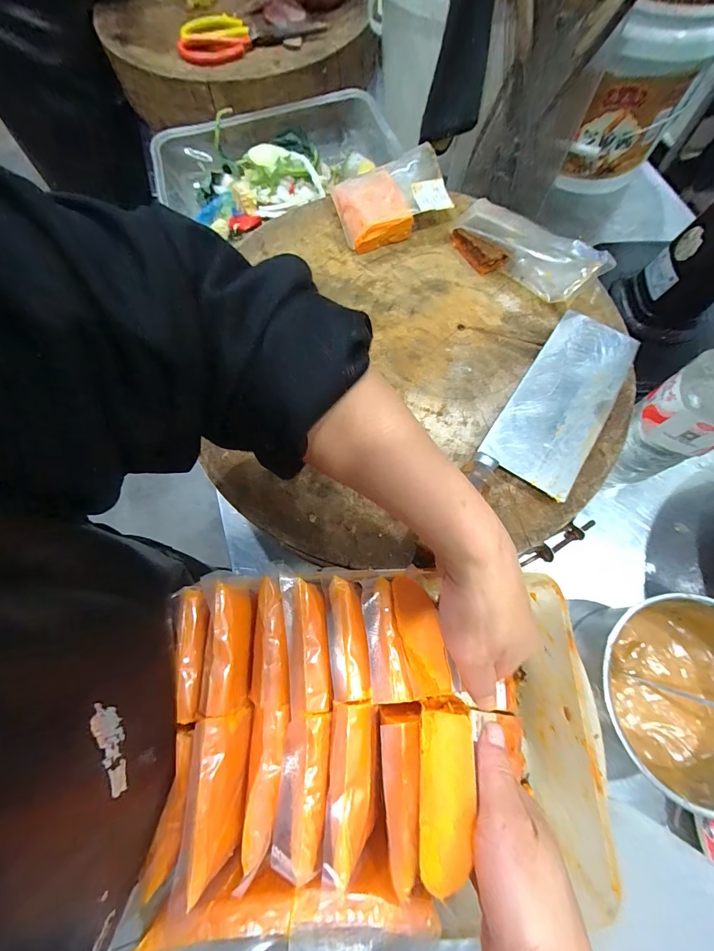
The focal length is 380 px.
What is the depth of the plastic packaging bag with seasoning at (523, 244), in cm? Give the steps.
Edge pixels: (454, 223), (588, 282)
True size ≈ 16.1 cm
Size in pixels = √((588 - 454)² + (282 - 223)²) = 146 px
Depth = focal length · true size / size in pixels = 380 · 16.1 / 146 = 41.9 cm
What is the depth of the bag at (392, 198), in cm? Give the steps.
Edge pixels: (341, 226), (442, 178)
True size ≈ 13.1 cm
Size in pixels = √((442 - 341)² + (226 - 178)²) = 112 px
Depth = focal length · true size / size in pixels = 380 · 13.1 / 112 = 44.4 cm
